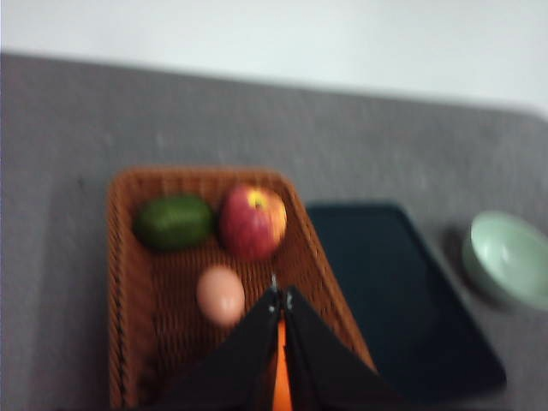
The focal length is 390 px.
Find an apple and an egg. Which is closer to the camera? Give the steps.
Apple: at (253, 221), depth ≈ 38.1 cm
Egg: at (220, 295), depth ≈ 34.5 cm
Compare the depths: 34.5 < 38.1
Closer to the camera: egg
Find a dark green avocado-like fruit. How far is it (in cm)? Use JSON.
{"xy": [173, 221], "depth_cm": 37.5}
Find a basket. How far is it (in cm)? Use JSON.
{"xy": [129, 283], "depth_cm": 32.6}
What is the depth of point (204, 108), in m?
0.625
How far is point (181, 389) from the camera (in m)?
0.074
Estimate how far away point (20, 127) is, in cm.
48.8
